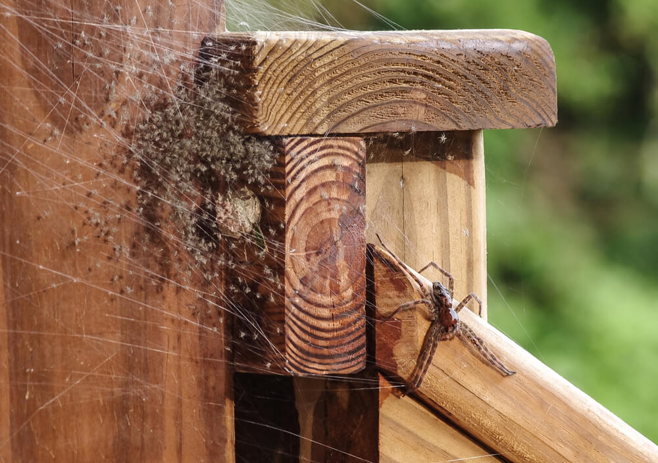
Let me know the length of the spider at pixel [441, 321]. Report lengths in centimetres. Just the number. 7.4
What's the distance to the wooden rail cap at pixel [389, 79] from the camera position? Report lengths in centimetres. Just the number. 38.8
